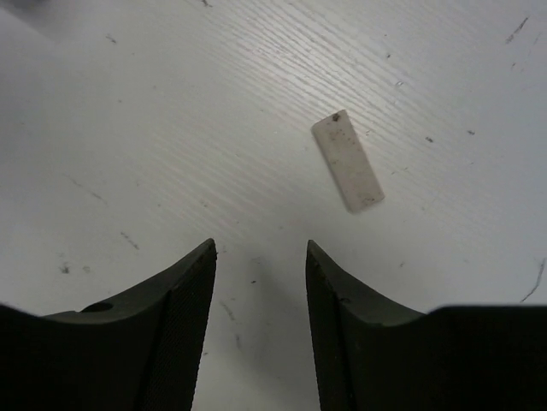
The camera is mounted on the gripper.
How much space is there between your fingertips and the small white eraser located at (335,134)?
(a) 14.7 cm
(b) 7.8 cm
b

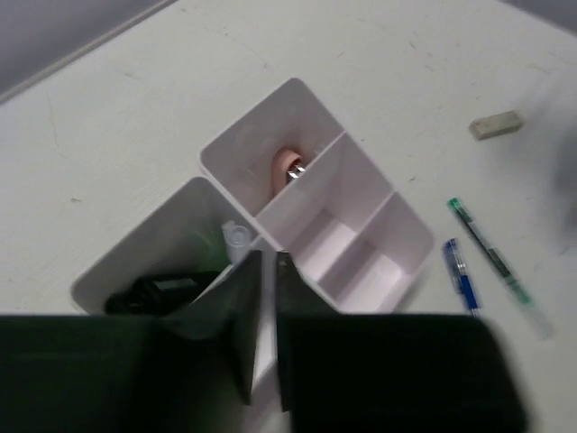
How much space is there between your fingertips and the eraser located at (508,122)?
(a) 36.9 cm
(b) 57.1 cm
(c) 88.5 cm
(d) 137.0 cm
a

